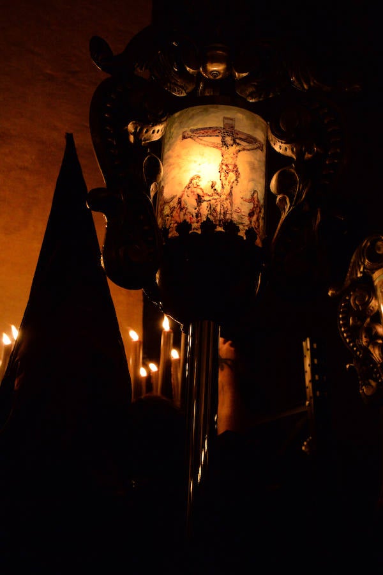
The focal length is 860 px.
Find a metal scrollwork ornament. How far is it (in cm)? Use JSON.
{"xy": [191, 83], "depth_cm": 162.3}
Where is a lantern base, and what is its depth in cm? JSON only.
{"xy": [208, 276], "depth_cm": 142.8}
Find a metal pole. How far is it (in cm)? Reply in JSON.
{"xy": [200, 406], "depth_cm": 140.3}
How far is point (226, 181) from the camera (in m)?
1.496
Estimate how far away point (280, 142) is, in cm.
159.0
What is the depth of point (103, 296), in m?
1.648
